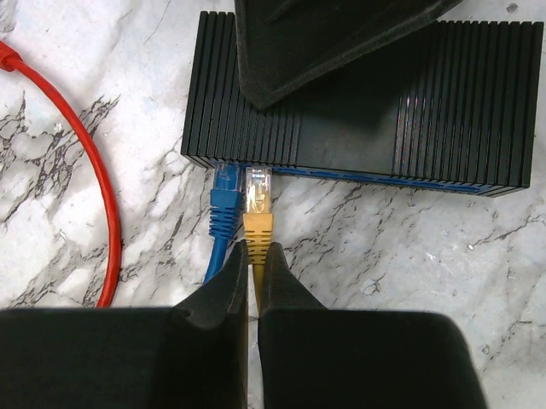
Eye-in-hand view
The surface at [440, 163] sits 132 millimetres from the camera.
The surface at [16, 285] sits 181 millimetres from the camera.
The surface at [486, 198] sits 151 millimetres from the camera.
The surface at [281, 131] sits 139 millimetres from the camera.
